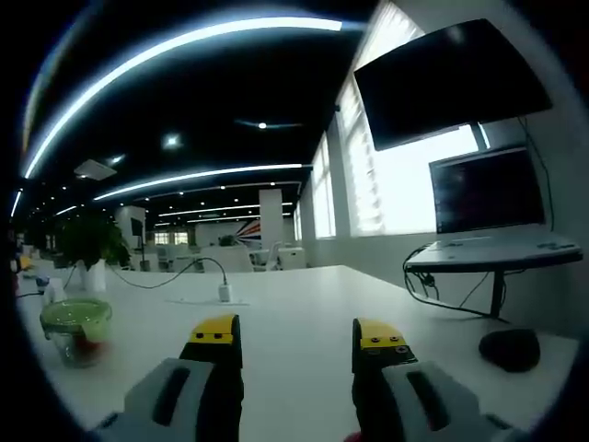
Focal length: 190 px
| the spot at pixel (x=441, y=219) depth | 44.8cm |
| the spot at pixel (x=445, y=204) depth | 43.8cm |
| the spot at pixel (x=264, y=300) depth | 52.7cm |
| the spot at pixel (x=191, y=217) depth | 451.4cm |
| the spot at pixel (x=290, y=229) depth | 503.7cm |
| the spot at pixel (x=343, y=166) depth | 227.1cm |
